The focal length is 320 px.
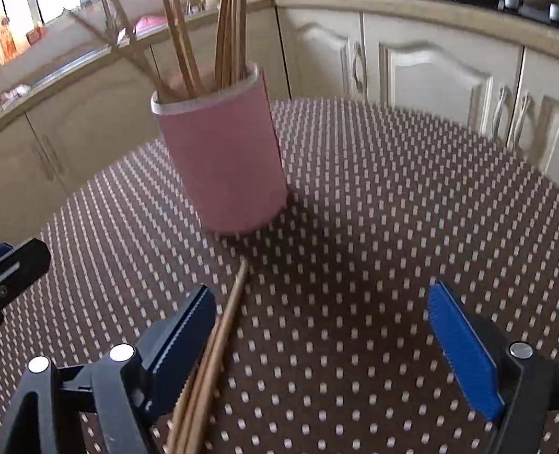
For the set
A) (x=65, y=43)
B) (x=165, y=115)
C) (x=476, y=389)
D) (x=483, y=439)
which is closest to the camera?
(x=476, y=389)

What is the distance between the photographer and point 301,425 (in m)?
0.149

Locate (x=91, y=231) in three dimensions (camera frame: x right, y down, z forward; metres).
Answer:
(-0.200, 0.009, 0.301)

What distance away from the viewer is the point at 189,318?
98 millimetres

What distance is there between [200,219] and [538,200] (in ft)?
0.952

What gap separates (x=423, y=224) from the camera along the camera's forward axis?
224 mm

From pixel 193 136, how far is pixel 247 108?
0.039 metres

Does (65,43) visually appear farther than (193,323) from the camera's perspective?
Yes

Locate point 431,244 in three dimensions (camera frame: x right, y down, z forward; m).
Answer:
(0.107, 0.014, 0.211)

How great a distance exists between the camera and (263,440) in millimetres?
146

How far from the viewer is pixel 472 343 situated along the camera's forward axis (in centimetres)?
7.4

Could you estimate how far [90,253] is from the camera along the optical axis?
278mm

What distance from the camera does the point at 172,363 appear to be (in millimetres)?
82

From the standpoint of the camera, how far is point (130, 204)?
12.55 inches

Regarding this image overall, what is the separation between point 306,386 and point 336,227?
122mm

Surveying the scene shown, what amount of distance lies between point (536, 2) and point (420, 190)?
23.50 inches

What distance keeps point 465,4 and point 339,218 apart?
593 mm

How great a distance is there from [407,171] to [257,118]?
0.143 meters

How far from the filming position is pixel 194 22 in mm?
816

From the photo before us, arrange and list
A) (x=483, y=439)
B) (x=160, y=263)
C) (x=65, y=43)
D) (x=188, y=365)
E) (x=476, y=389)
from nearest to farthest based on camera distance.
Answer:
(x=476, y=389) → (x=188, y=365) → (x=483, y=439) → (x=160, y=263) → (x=65, y=43)

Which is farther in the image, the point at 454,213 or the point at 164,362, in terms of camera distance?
the point at 454,213

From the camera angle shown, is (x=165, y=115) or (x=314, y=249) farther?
(x=314, y=249)

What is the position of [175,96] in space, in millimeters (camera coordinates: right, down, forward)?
(-81, -96, 221)
